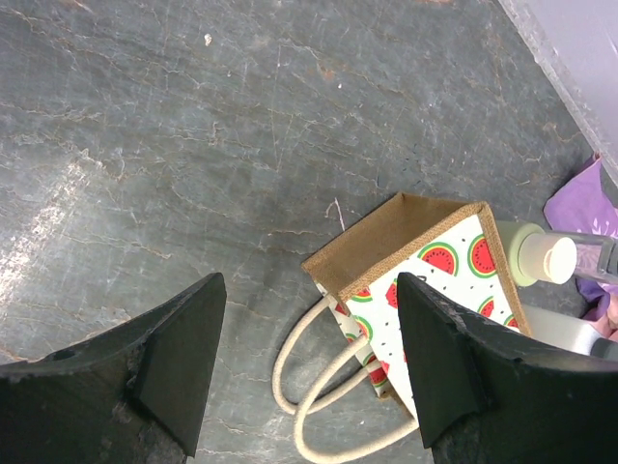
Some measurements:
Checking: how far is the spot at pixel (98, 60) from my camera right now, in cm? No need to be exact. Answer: It's about 31 cm away.
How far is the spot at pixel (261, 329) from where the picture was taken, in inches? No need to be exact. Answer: About 16 in.
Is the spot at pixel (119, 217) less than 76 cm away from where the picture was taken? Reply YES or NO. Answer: YES.
